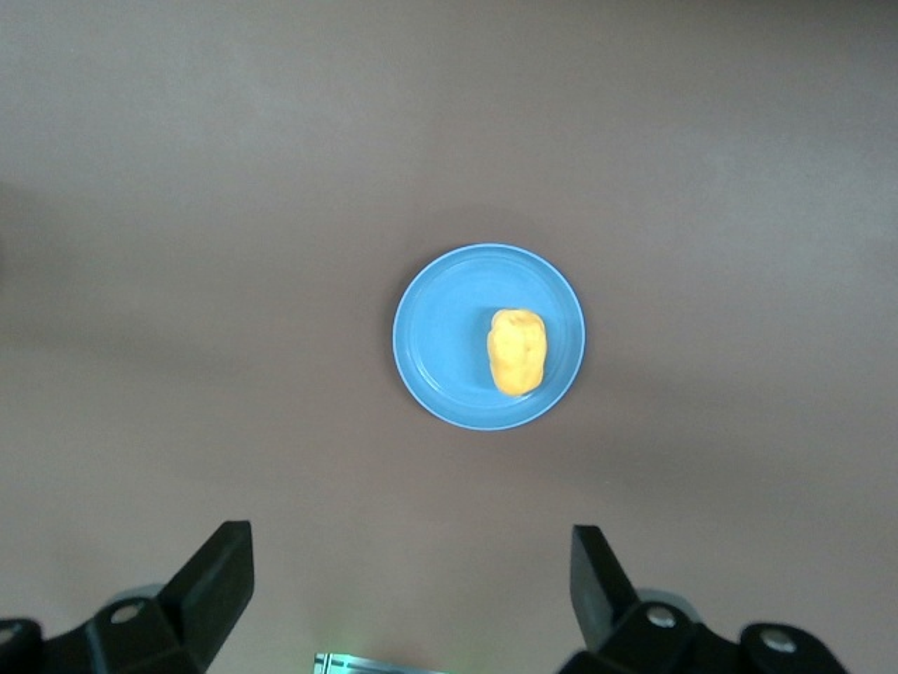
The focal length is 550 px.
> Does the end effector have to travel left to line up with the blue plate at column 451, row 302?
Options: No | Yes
No
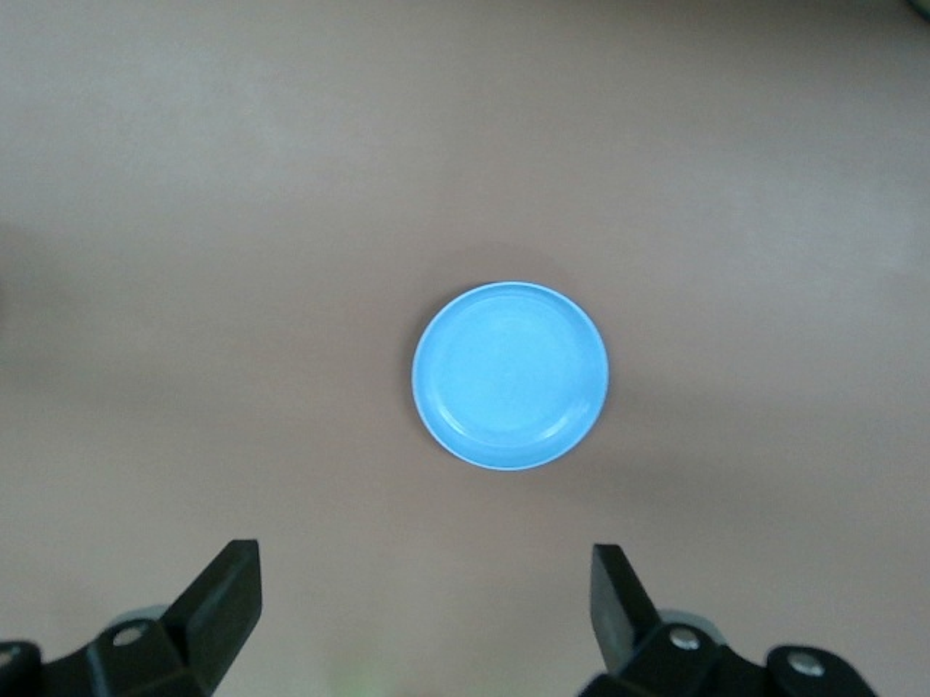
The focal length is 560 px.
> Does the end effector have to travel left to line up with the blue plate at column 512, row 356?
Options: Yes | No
No
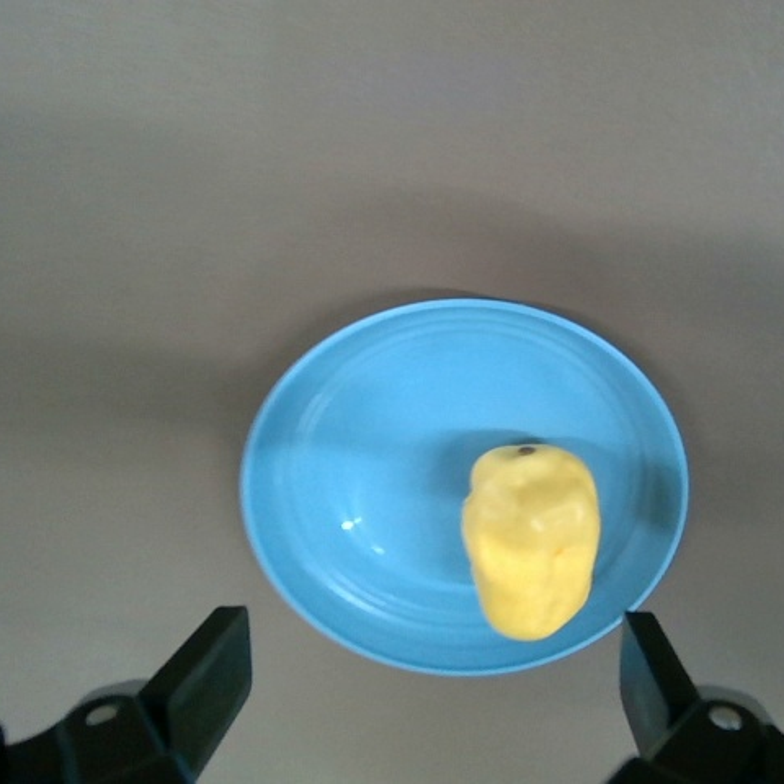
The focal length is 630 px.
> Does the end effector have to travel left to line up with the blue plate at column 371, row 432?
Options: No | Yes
Yes
